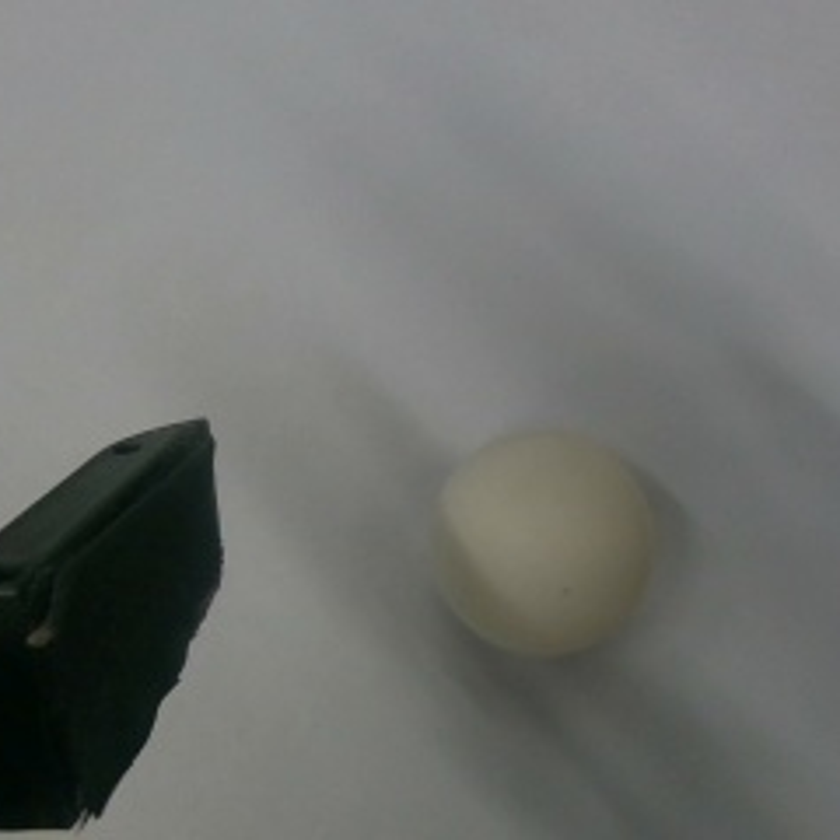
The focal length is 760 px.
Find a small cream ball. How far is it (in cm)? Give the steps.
Location: (540, 540)
Edge pixels: (549, 432), (549, 656)
Apparent span = 656 - 432 = 224 px
Actual span ~ 3.8 cm
Distance = focal length * actual span / apparent span = 760 * 3.8 / 224 = 12.9 cm
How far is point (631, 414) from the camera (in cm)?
16.5
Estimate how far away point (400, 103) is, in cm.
18.5
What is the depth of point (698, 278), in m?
0.173
